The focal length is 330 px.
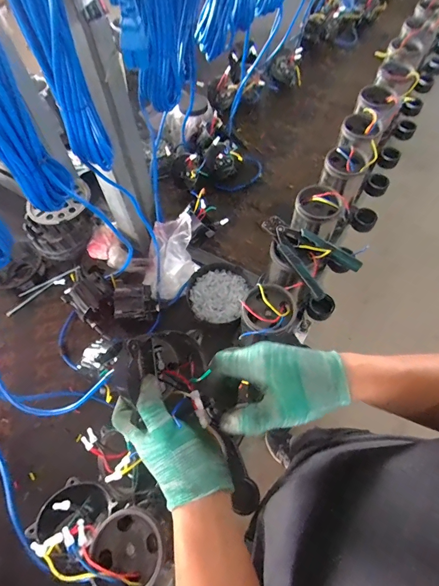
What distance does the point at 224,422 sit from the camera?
0.319 meters

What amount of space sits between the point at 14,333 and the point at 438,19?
1386 mm

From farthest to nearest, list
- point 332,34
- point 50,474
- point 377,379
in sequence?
point 332,34, point 50,474, point 377,379

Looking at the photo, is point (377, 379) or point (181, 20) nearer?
point (377, 379)

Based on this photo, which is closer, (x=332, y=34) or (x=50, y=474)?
(x=50, y=474)

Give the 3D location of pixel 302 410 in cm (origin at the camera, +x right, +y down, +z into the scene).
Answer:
(7.9, 11.3, 31.8)

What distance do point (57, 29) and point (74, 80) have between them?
5.5cm

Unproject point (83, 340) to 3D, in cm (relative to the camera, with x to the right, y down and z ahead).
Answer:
(-29.6, 10.4, 72.4)

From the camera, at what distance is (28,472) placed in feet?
2.012

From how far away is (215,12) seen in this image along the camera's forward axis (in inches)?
24.45

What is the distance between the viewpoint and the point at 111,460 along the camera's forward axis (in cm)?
50.1

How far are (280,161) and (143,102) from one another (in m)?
0.506

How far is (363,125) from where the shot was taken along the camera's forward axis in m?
0.749

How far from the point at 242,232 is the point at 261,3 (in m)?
0.500

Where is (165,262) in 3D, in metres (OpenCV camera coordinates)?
(-0.113, -0.063, 0.690)

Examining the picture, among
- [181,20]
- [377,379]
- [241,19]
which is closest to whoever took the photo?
[377,379]

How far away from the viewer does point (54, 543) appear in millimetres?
398

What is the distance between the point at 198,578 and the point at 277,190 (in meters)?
0.844

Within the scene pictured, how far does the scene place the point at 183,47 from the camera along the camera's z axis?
57.7cm

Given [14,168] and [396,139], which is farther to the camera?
[396,139]

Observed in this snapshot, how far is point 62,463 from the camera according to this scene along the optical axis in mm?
617

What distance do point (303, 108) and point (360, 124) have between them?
388 millimetres

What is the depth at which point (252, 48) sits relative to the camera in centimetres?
111.7
